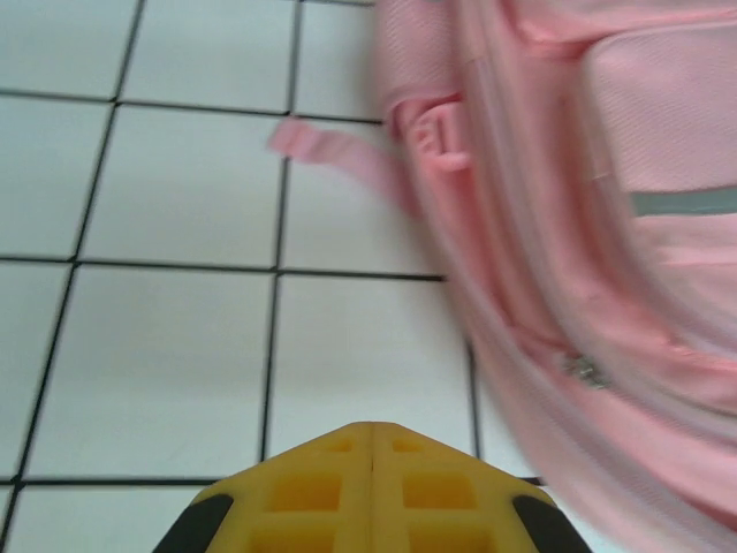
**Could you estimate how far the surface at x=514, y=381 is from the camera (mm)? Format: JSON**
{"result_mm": 193}

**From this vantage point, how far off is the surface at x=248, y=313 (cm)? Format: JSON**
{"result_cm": 22.5}

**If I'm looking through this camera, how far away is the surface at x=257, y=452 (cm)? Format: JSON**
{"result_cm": 20.3}

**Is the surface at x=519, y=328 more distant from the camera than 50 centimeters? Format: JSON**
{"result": false}

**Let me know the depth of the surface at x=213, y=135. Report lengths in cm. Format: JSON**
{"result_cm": 25.9}

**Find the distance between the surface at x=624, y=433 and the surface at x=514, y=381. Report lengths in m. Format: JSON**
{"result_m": 0.044}

